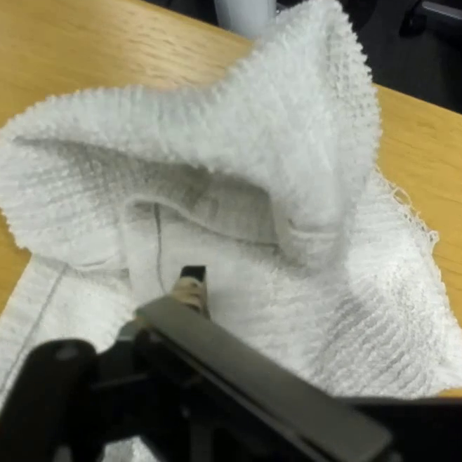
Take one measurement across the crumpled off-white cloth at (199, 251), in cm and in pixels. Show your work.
Physical size ≈ 18.7 cm
Edges: (1, 313), (397, 190)
Size in the image = √((397 − 1)² + (313 − 190)²) = 415 px
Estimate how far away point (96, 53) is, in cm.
23.4
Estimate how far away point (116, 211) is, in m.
0.206
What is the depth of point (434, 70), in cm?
131.0
